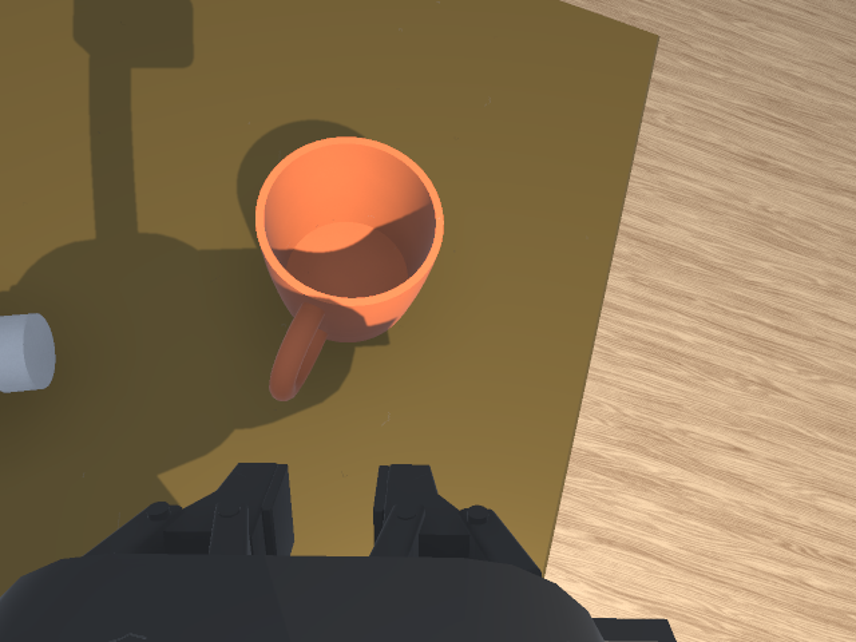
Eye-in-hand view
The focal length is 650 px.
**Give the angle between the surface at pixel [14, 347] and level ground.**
8°

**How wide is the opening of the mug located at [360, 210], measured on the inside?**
6.7 cm

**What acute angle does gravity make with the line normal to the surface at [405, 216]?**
86°

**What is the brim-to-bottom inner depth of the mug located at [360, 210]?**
6.2 cm

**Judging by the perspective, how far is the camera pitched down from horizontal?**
70°

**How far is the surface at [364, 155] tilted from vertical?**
1°

